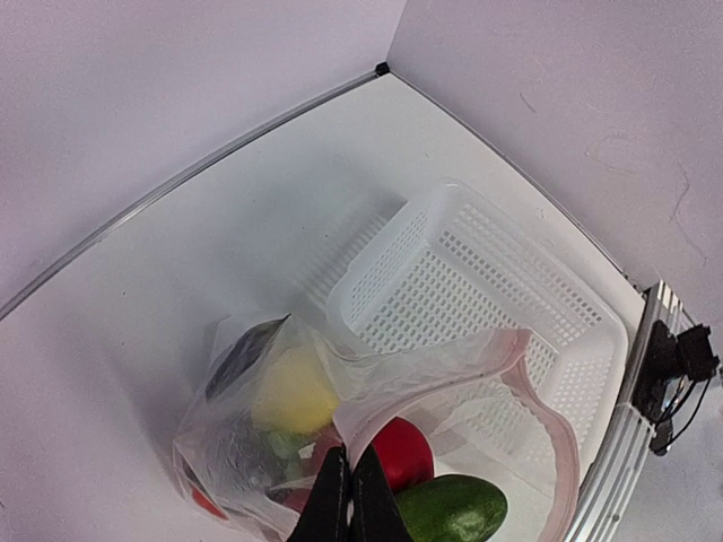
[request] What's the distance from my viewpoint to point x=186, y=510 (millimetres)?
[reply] 324
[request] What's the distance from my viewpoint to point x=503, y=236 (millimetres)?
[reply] 468
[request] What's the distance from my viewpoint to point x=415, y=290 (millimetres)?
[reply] 499
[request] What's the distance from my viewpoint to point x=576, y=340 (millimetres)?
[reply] 473
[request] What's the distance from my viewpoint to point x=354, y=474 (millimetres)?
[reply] 80
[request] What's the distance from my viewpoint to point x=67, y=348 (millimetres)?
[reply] 368
